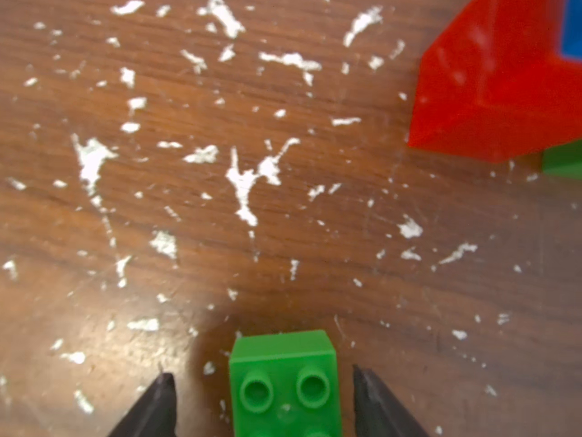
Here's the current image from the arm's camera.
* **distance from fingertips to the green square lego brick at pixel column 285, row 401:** 0.009 m.
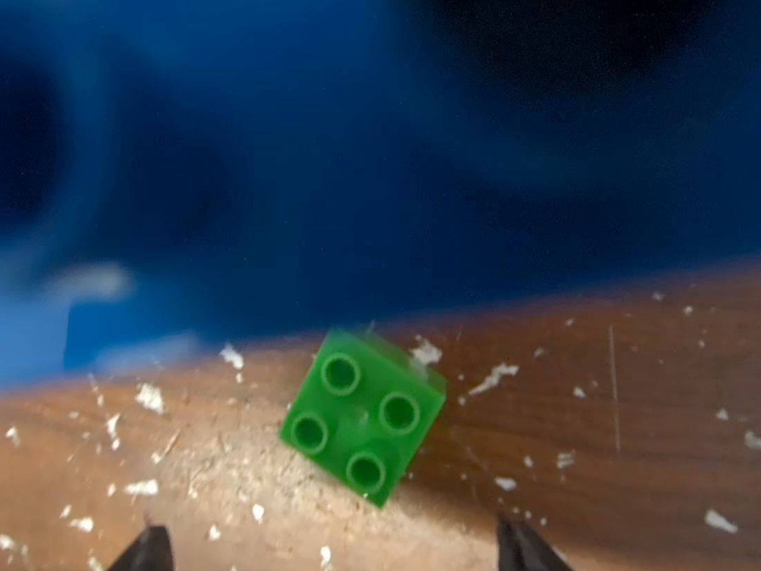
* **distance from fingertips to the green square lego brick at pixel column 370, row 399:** 0.035 m.
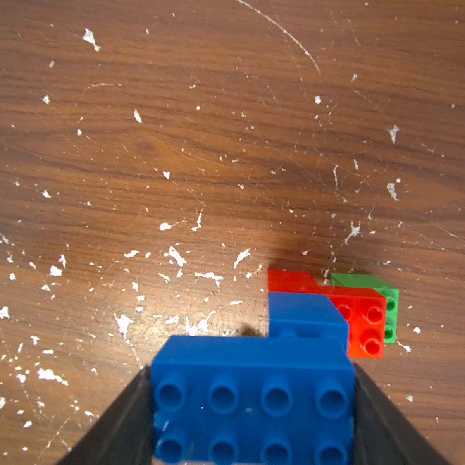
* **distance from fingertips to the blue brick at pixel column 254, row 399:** 0.017 m.
